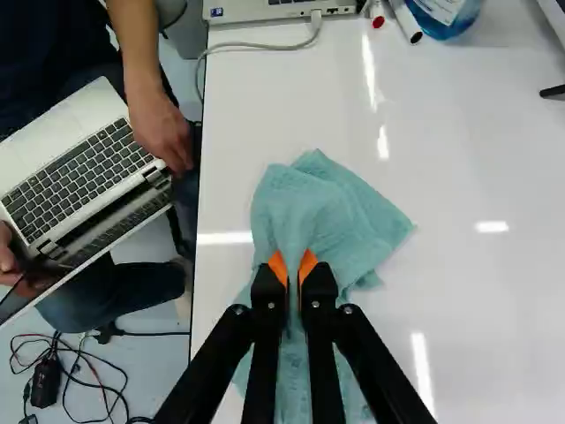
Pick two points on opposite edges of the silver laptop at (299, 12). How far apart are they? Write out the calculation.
Physical size: about 21.9 cm
Opposite edges: (203, 12), (355, 12)
Size in pixels = 355 - 203 = 152 px
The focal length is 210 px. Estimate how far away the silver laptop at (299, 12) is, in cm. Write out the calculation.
Depth = focal length * physical size / size in pixels = 210 * 21.9 / 152 = 30.3 cm
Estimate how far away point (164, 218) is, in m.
1.025
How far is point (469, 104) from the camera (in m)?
0.263
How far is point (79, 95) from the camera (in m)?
0.398
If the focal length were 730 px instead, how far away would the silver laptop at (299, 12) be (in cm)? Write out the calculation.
Depth = focal length * physical size / size in pixels = 730 * 21.9 / 152 = 105.2 cm
